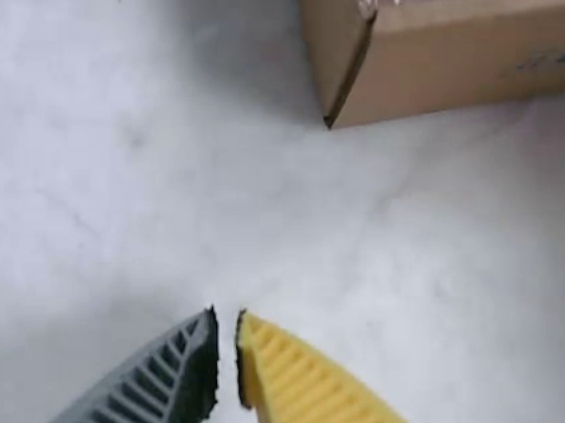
Input: How distant is the point at (37, 389) from the point at (392, 229), in millimeters?
Output: 94 millimetres.
Input: Depth to the point at (425, 273), please. Use millimeters.
Output: 153 millimetres.
Input: how far between the point at (517, 194) and the point at (191, 99)
Use millimeters.
Output: 88 millimetres.
Input: distance from camera to the point at (191, 99), in millimeters?
Output: 155 millimetres.
